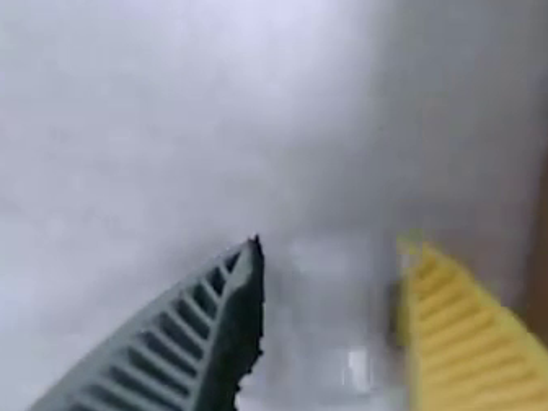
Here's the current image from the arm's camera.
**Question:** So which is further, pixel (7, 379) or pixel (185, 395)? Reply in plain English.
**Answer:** Pixel (7, 379) is the farther one.

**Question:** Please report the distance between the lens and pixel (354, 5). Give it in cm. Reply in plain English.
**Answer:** Its depth is about 13cm.

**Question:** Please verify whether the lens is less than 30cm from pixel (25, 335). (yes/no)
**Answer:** yes

